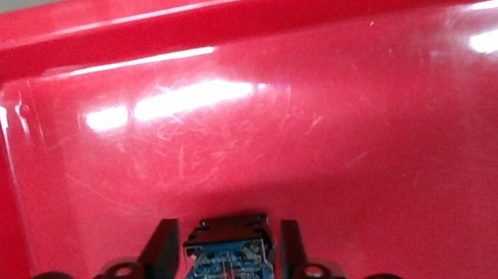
Input: Gripper aimed at the red tray at x=327, y=118, within 5 centimeters?
Output: no
Input: how far is the button at x=230, y=269 off the gripper centerline, left or right?
Output: For the button at x=230, y=269: 0.2 centimeters to the right.
Input: How much more must the gripper move forward for its fingers to be level with the red tray at x=327, y=118?
Output: 0.7 centimeters ahead.
